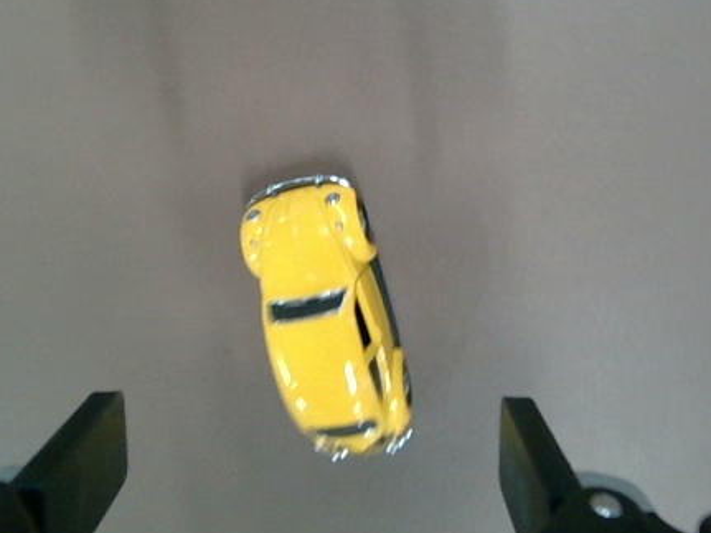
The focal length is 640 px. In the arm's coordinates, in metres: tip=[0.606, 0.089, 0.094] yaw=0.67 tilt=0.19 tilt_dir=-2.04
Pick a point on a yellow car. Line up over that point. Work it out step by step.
Yellow car: at (335, 355)
Where the gripper would land: (355, 321)
Offset right in the picture ≈ -0.007 m
Offset up in the picture ≈ -0.012 m
Picture right, in the arm's axes = (cos(yaw), sin(yaw)) = (cos(0.67), sin(0.67)) = (0.784, 0.621)
Picture up, in the arm's axes = (-sin(yaw), cos(yaw)) = (-0.621, 0.784)
Move = offset right × picture right + offset up × picture up = -0.007 × (0.784, 0.621) + (-0.012) × (-0.621, 0.784) = (0.002, -0.014) m
New position = tip + move = (0.606, 0.089) + (0.002, -0.014) = (0.608, 0.075) m
Length of the move = √(0.002² + (-0.014)²) = 0.014 m
Already lined up (within 0.02 m)? 0.014 < 0.02, so yes
